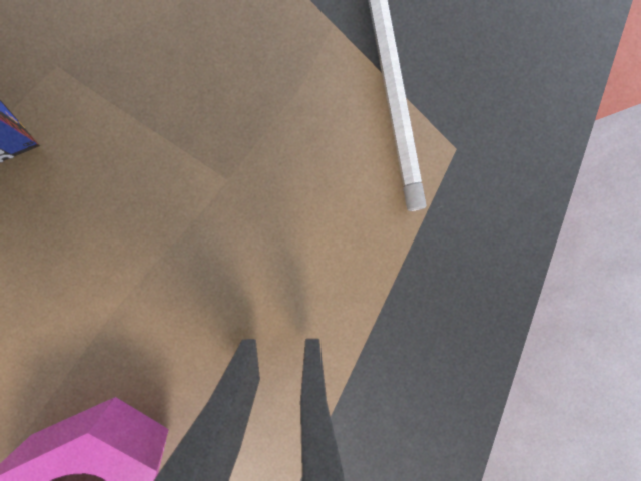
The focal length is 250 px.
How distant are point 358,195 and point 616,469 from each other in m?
0.48

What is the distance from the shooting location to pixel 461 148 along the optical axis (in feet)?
0.54

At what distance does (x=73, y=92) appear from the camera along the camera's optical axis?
0.09 metres

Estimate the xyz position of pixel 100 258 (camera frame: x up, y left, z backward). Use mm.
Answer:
(-6, 78, -89)

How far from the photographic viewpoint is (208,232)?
4.05 inches

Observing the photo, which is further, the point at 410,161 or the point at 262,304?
the point at 410,161

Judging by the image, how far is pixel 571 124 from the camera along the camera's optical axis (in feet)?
0.72

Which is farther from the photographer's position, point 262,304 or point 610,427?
point 610,427

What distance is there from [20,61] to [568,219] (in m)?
0.77

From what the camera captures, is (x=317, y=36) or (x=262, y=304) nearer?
(x=262, y=304)

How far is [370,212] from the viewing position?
13.3 centimetres

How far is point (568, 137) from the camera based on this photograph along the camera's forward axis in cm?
21.5

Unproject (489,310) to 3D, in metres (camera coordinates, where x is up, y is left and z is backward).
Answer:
(-0.045, -0.108, -0.162)

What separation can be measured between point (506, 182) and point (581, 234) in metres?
0.50

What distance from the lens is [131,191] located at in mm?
94

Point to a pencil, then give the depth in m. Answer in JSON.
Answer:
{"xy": [397, 105], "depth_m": 0.135}

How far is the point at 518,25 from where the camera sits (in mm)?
201

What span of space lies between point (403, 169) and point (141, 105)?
0.12 m
